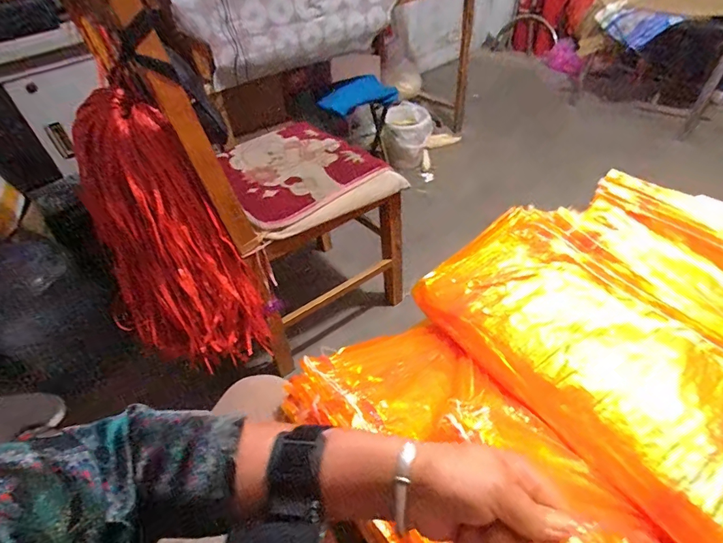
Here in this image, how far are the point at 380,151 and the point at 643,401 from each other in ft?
4.89

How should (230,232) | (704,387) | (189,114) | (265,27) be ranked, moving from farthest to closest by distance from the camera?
1. (265,27)
2. (230,232)
3. (189,114)
4. (704,387)

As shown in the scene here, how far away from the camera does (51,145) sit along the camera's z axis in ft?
3.13

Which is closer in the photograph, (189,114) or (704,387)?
(704,387)

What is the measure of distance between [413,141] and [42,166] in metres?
1.18

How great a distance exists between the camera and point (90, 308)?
3.005 feet

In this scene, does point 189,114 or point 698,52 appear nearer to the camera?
point 189,114

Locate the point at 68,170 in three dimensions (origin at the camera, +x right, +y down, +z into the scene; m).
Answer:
(-0.684, -0.236, 0.975)

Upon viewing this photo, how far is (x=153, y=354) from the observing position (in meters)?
0.85

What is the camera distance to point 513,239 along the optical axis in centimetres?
64.2

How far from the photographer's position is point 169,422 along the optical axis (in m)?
0.30

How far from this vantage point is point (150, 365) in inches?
34.40

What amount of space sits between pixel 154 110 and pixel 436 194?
4.018ft

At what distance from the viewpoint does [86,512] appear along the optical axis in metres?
0.24

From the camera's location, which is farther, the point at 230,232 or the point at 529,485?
the point at 230,232

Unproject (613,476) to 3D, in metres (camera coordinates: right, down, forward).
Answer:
(0.270, 0.220, 0.449)

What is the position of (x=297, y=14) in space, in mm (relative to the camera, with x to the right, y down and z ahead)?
(-181, -732, 1189)

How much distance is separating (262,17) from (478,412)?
1167 millimetres

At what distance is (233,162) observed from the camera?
3.281 feet

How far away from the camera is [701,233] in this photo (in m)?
0.74

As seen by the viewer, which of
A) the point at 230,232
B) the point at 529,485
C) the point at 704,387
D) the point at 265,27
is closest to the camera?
the point at 529,485

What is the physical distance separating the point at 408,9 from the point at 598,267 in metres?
2.06

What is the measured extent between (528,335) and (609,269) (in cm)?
15.5
